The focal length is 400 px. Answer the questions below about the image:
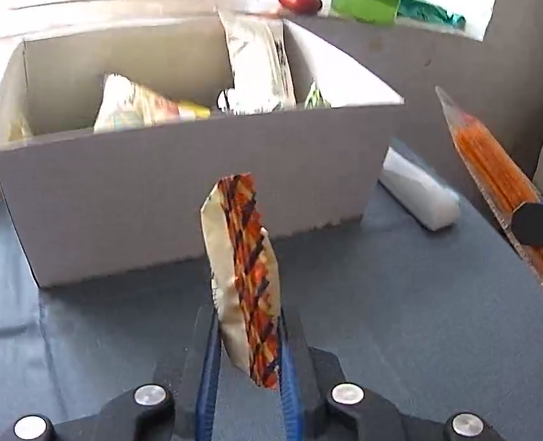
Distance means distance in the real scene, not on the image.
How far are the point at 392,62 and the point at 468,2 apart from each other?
27.1 centimetres

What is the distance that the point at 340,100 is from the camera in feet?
1.190

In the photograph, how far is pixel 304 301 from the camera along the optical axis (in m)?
0.286

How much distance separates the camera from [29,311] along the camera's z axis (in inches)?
9.22

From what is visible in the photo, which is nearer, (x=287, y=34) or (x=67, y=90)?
(x=67, y=90)

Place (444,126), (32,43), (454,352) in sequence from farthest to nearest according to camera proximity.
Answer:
(444,126), (32,43), (454,352)

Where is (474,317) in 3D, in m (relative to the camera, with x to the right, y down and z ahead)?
(0.172, 0.082, 0.297)

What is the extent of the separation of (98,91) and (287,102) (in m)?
0.195

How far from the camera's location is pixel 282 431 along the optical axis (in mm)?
212

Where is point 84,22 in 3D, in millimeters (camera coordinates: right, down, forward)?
(-196, -211, 351)

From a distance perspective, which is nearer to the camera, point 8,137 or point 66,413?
point 66,413

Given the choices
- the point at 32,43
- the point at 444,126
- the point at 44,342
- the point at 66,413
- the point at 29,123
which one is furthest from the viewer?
the point at 444,126

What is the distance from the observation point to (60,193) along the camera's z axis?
20.8cm

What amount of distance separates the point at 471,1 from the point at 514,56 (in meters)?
0.163

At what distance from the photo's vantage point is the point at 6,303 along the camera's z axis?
23.4 cm

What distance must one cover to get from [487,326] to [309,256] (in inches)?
6.52

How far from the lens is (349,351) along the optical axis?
0.260 m

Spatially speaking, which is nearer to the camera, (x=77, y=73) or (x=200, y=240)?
(x=200, y=240)

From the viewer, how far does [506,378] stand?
0.838 ft

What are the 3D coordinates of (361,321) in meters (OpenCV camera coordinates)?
(0.066, 0.074, 0.280)

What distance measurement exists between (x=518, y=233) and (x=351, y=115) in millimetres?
151

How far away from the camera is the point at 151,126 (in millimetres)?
207

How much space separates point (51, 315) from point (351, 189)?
0.252 meters
